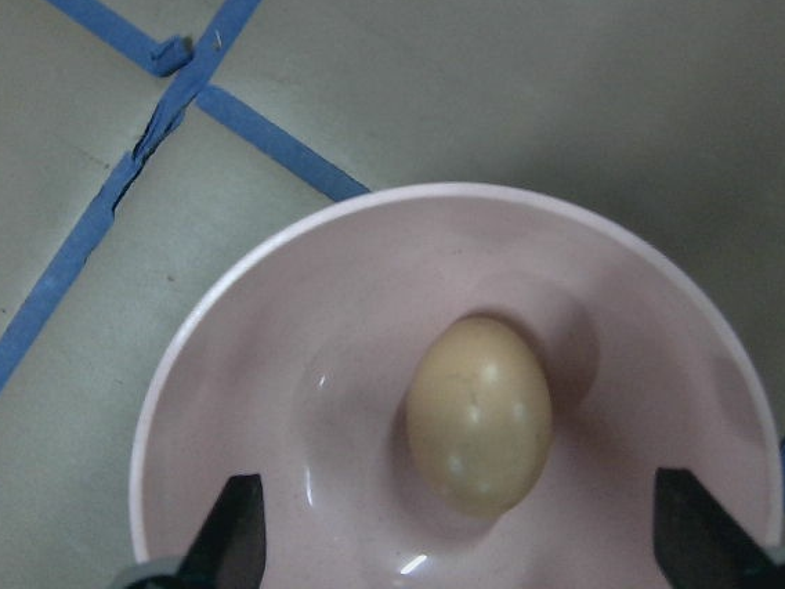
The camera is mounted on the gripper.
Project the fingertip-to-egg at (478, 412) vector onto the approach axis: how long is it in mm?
17 millimetres.
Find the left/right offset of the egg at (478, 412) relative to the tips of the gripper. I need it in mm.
Right by 8 millimetres.
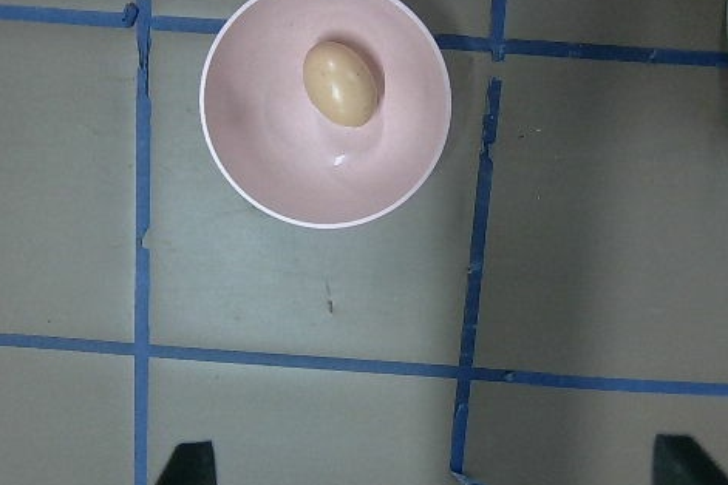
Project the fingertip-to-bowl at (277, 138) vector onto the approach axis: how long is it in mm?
332 millimetres.
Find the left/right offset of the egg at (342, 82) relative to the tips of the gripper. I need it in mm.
Left by 32 millimetres.
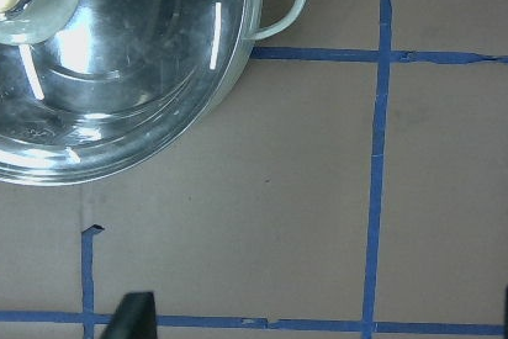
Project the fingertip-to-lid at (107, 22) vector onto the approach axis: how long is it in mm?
231 millimetres.
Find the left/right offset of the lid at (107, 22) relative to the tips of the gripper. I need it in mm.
Left by 131 millimetres.
